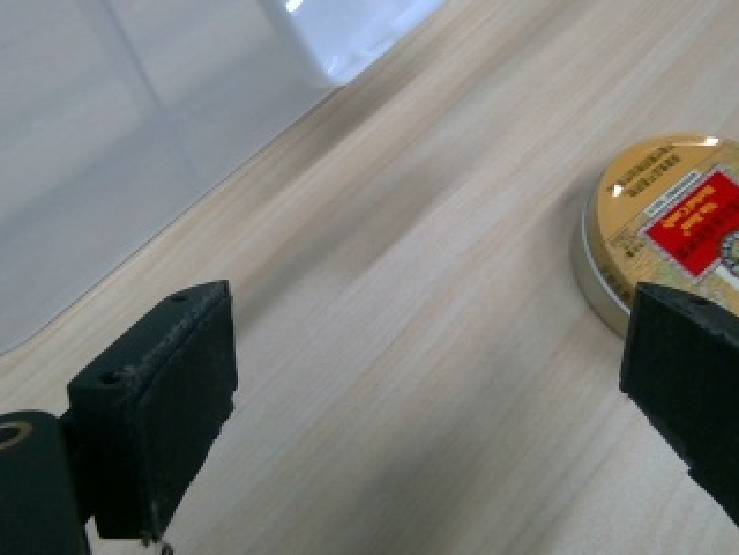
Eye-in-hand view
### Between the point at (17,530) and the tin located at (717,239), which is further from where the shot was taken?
the tin located at (717,239)

